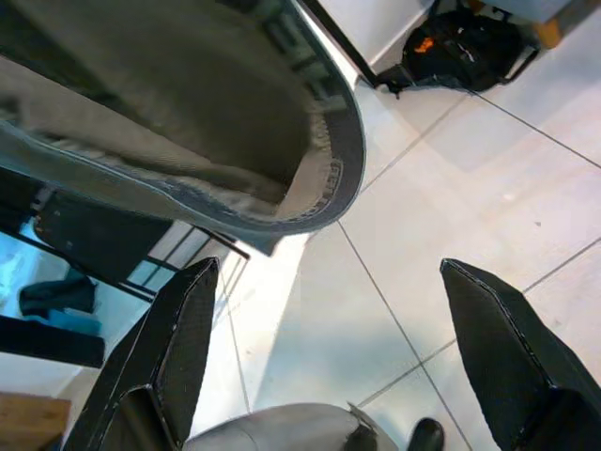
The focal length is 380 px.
Need depth of point column 444, row 370 from the camera.
Around 778 millimetres.
What depth does the camera see point column 166, row 378 at?
Around 73 millimetres.
Give an estimate of the distance between point column 166, row 378 and point column 528, row 185.
Around 915 millimetres.
So how far away from us is point column 555, row 112 in this picture?
Around 839 millimetres.
Point column 557, row 22 — depth?
Around 844 millimetres.
